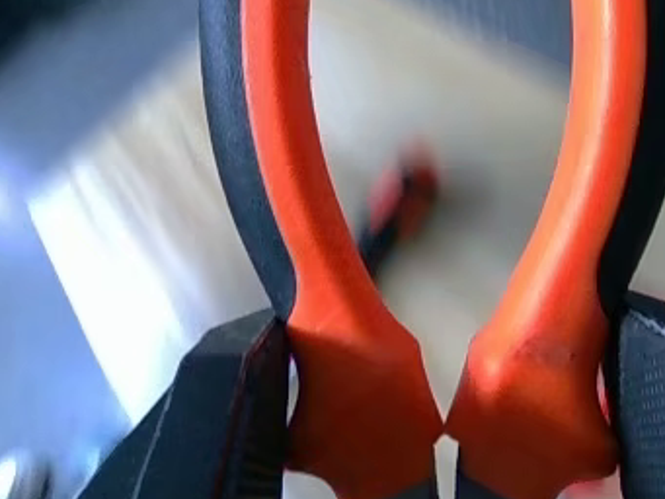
the spot at (494, 24) vs the spot at (334, 367) depth delta: 0.316 metres
viewer distance to the spot at (424, 474): 0.087 metres
estimated depth of the spot at (591, 406): 0.083 metres
camera range to the spot at (539, 484): 0.085 metres
